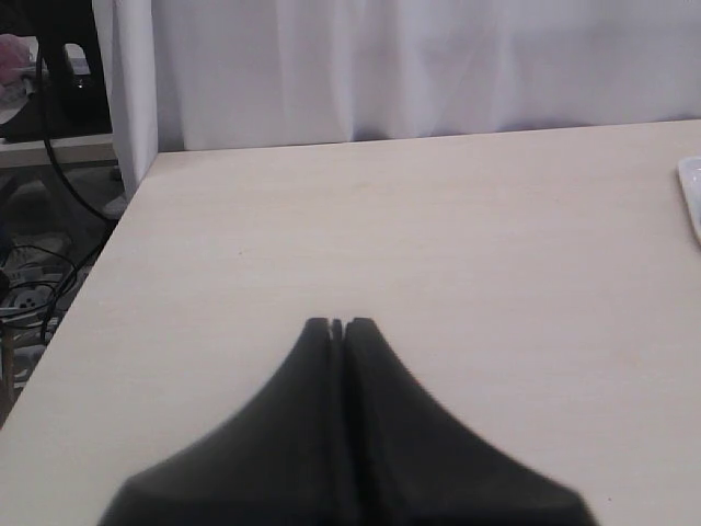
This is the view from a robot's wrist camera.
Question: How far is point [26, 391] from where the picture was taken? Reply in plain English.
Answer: 359 mm, roughly.

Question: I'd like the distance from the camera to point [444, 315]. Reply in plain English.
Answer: About 403 mm from the camera.

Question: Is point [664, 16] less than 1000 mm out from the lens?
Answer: yes

